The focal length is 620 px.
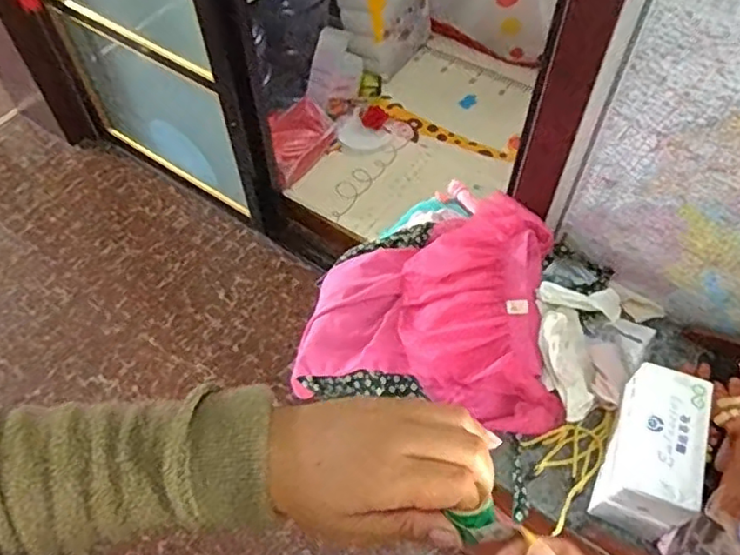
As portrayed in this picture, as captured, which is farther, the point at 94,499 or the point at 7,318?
the point at 7,318

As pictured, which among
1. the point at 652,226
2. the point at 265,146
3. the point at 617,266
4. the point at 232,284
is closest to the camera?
the point at 652,226

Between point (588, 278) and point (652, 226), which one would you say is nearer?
point (652, 226)

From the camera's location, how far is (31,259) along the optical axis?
2.04m

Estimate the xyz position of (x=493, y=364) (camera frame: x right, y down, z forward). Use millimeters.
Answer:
(185, 130, 929)

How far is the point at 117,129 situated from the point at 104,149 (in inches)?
3.83

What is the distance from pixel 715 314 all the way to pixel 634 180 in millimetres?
289

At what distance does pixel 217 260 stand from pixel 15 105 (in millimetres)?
1232

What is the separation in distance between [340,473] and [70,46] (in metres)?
2.07

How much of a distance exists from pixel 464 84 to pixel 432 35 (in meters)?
0.31

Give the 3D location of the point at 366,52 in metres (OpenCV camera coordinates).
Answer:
(-0.013, -0.759, 2.091)

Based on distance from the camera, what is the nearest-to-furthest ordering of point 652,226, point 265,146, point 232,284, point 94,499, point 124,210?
1. point 94,499
2. point 652,226
3. point 265,146
4. point 232,284
5. point 124,210

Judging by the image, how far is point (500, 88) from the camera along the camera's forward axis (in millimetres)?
2198

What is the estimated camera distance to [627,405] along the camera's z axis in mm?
856

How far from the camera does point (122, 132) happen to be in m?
2.33

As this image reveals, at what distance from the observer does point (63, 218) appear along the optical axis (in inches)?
83.28

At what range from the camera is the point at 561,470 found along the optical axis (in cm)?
92.5

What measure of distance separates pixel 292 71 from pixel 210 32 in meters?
0.50

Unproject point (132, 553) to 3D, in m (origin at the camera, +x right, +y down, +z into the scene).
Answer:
(-0.567, 0.660, 1.482)

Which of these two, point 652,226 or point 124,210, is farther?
point 124,210

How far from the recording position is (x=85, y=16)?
1.79m

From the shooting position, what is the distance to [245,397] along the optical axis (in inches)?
14.35

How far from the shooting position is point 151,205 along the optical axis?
6.972 feet
